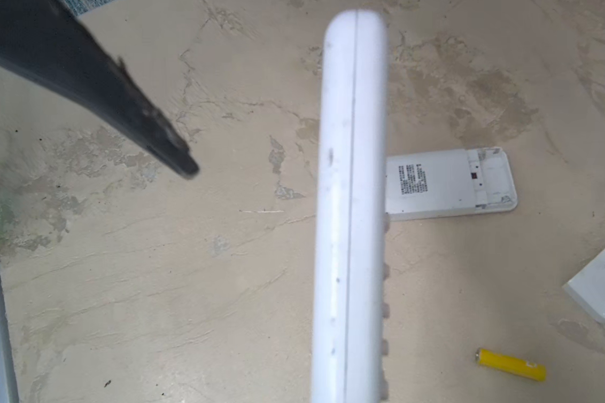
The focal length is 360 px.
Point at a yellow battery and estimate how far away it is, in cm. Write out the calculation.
Location: (488, 358)
Edge pixels: (476, 355), (545, 374)
Size in pixels = √((545 − 476)² + (374 − 355)²) = 72 px
Real size ≈ 4.5 cm
Distance from the camera = focal length × real size / size in pixels = 360 × 4.5 / 72 = 22.5 cm
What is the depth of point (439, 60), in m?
0.37
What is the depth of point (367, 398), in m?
0.08
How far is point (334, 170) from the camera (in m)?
0.08
